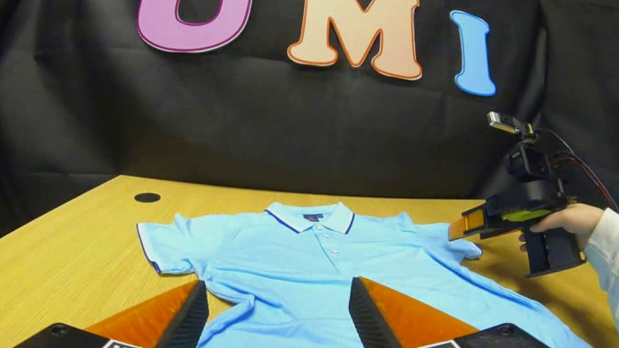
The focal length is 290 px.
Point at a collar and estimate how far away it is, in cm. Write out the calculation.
Location: (337, 219)
Edges: (271, 215), (353, 218)
Span in the image = √((353 − 271)² + (218 − 215)²) = 82 px
Real span ≈ 15.2 cm
Depth = focal length × real span / span in the image = 290 × 15.2 / 82 = 53.8 cm
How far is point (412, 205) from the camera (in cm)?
62.6
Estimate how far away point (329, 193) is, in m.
0.660
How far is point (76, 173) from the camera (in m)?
0.567
